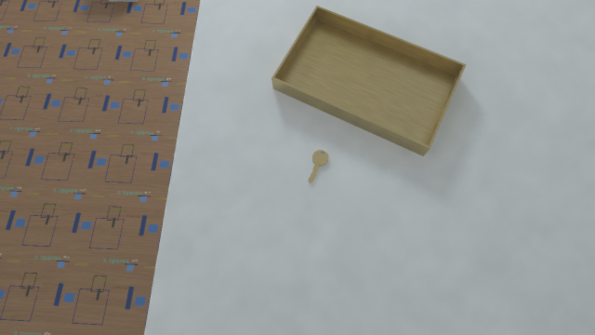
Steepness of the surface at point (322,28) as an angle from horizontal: 0°
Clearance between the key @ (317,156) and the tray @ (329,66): 5 centimeters
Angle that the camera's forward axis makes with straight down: 19°
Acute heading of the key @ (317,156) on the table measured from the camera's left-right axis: 57°
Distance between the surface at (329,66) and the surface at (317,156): 13 centimeters
